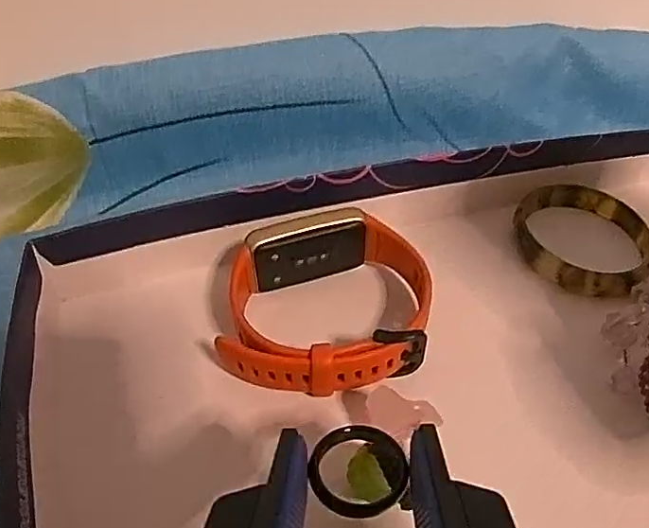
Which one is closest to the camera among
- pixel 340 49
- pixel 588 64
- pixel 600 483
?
pixel 600 483

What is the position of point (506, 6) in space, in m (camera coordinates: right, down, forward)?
(0.100, -0.146, 0.293)

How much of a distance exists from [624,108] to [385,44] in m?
0.158

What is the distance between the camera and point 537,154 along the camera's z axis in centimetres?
23.3

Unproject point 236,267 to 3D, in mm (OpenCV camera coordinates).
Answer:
(-29, 1, 190)

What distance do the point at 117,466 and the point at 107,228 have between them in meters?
0.085

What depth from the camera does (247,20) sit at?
270 millimetres

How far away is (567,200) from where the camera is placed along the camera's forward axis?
0.243 metres

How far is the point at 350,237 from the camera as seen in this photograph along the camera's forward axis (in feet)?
0.666

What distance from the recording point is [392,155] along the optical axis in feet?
0.971

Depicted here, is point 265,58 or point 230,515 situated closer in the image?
point 230,515

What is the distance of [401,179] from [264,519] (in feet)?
0.514

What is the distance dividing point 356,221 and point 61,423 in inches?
4.68

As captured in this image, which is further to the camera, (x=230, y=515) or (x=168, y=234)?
(x=168, y=234)

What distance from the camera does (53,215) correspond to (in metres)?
0.281

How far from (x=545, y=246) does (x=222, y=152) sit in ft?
0.519

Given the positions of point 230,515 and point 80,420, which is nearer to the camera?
point 230,515

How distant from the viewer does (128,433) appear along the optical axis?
16.3cm

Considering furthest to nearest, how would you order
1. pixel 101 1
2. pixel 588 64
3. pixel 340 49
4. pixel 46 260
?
1. pixel 588 64
2. pixel 340 49
3. pixel 101 1
4. pixel 46 260

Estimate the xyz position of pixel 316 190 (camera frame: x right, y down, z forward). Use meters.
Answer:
(-0.003, -0.027, 0.214)

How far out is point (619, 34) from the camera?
30.9 cm

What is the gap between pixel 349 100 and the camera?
0.919ft

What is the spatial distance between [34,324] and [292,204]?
0.101 metres
